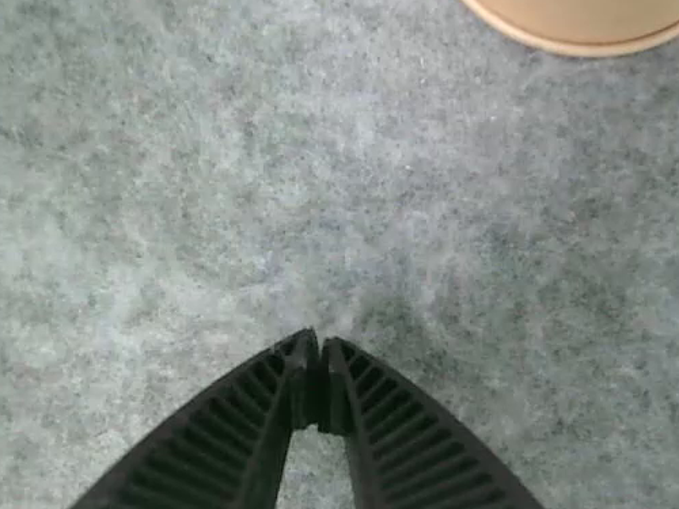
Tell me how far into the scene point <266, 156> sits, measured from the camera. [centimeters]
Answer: 14.1 centimetres
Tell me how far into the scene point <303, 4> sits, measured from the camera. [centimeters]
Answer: 14.4 centimetres
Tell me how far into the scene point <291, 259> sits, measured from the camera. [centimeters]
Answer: 13.9 centimetres
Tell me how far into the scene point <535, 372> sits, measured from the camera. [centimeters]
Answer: 13.3 centimetres
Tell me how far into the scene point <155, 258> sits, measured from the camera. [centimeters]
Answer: 14.0 centimetres
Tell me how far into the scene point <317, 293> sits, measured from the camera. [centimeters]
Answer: 13.7 centimetres
